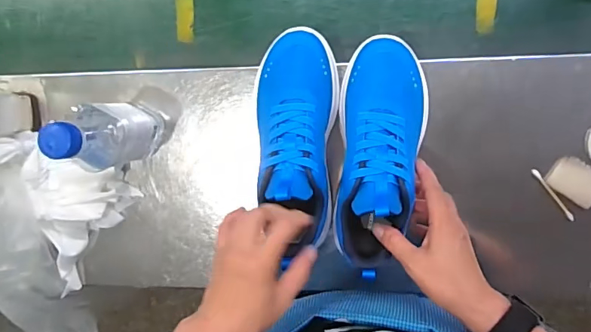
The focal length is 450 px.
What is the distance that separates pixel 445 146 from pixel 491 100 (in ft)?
0.223

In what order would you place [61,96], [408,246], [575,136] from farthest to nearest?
[61,96] → [575,136] → [408,246]

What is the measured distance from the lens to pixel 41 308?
1.953 ft

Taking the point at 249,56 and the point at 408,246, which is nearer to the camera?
the point at 408,246

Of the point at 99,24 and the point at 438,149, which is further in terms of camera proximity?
the point at 99,24

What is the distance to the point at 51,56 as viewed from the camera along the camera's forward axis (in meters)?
0.572

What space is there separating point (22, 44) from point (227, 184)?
1.039ft

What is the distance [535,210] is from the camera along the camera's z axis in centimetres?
50.0

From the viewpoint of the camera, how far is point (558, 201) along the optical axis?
0.495 meters

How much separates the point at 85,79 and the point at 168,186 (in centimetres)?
15.8

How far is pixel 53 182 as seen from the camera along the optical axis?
1.809 feet

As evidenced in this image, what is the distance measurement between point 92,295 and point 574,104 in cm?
127.5

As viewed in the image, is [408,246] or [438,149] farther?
[438,149]

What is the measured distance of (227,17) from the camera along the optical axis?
536mm

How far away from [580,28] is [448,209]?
0.270 m

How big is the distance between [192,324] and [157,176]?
0.222 m

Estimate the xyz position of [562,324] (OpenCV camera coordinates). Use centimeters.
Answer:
(68.9, 40.7, 117.1)

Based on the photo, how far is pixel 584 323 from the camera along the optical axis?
3.809ft

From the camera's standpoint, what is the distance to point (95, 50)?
566 millimetres

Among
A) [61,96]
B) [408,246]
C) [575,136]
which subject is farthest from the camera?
[61,96]

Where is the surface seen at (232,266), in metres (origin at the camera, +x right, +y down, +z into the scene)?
(-0.053, 0.085, 0.384)

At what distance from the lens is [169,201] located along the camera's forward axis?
55.1cm

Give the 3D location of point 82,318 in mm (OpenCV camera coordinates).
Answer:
(-319, 227, 679)
